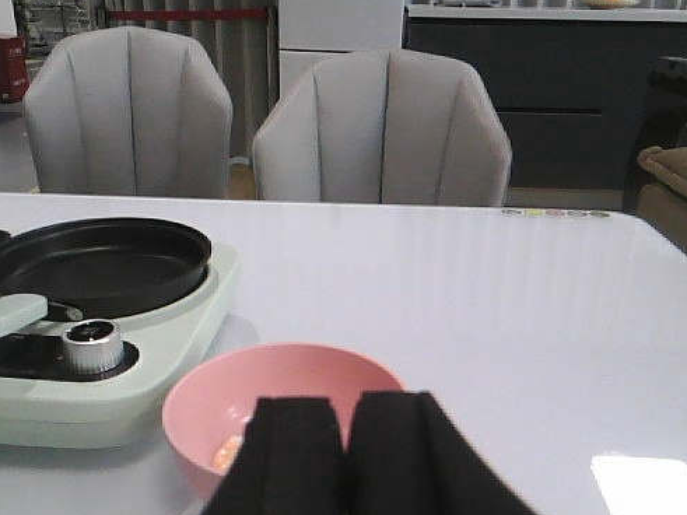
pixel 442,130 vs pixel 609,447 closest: pixel 609,447
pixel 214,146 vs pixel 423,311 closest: pixel 423,311
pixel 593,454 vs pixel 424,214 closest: pixel 593,454
